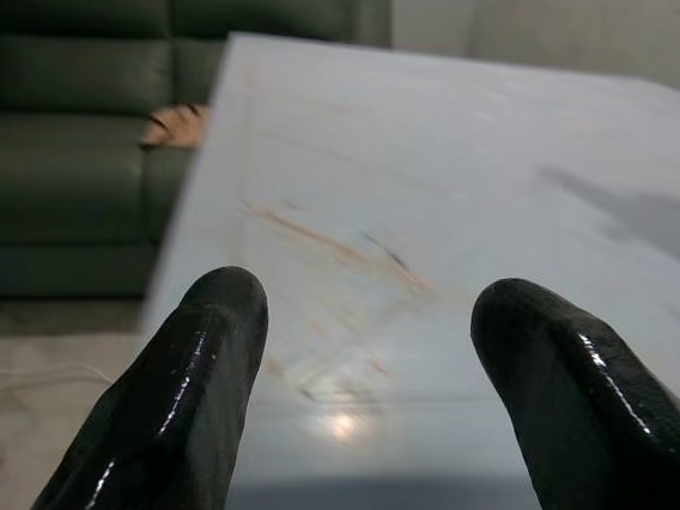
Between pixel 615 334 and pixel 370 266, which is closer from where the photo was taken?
pixel 615 334

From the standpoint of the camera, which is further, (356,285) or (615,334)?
(356,285)

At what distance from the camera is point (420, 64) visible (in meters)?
0.772

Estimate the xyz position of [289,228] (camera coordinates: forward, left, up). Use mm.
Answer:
(284, 30, 16)

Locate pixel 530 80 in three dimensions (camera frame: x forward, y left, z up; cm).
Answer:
(77.1, -30.2, 27.5)

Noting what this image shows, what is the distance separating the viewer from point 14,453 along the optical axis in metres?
0.885

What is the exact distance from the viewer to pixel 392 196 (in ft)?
1.109

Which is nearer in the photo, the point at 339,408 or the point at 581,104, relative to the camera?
the point at 339,408

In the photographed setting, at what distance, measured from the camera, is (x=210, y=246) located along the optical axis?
0.259 meters

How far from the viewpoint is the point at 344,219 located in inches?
11.84

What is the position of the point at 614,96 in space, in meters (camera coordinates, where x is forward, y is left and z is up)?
(0.755, -0.426, 0.246)

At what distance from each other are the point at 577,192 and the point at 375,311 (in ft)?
0.788

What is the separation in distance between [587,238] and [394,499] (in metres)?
0.228

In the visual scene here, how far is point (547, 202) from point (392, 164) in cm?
12.0

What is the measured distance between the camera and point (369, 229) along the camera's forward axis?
29.6 cm

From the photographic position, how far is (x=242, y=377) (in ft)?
0.281

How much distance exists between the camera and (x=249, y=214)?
29.3 centimetres

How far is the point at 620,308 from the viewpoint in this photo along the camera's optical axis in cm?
25.4

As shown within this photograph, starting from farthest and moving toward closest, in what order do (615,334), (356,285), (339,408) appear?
(356,285), (339,408), (615,334)

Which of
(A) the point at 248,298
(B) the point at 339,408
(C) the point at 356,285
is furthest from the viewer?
(C) the point at 356,285

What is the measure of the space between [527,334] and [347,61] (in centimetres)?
72.6

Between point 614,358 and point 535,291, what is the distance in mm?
24

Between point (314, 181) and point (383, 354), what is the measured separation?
17.1 cm
